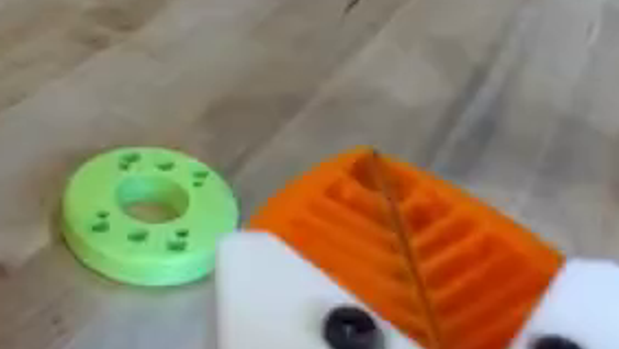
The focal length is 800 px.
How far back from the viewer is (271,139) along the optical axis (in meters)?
0.495

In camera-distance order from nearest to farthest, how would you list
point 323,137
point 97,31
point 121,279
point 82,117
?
point 121,279 < point 82,117 < point 323,137 < point 97,31

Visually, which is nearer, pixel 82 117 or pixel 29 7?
pixel 82 117

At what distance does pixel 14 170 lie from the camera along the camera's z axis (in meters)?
0.420

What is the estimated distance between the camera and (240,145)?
0.484 meters

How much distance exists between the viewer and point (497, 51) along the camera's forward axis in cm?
65.4

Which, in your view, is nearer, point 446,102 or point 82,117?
point 82,117

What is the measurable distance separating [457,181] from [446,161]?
0.019 m

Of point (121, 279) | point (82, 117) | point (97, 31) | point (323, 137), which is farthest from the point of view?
point (97, 31)

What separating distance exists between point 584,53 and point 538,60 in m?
0.047

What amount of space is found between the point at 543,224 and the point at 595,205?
0.046 m

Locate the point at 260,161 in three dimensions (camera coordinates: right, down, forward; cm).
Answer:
(-3.0, -0.8, 47.6)

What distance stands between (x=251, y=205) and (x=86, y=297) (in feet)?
0.376

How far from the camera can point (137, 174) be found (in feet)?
1.336

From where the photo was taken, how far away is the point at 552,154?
0.549 meters

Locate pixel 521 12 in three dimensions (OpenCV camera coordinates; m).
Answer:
(0.179, -0.141, 0.726)

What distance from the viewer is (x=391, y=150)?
0.515 m

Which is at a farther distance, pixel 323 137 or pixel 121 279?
pixel 323 137

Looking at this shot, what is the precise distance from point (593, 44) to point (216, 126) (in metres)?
0.360

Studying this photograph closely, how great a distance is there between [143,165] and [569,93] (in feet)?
1.145

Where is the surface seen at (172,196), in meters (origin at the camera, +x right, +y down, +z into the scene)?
(-0.071, 0.011, 0.410)

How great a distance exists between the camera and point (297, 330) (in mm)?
125

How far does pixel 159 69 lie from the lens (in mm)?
533
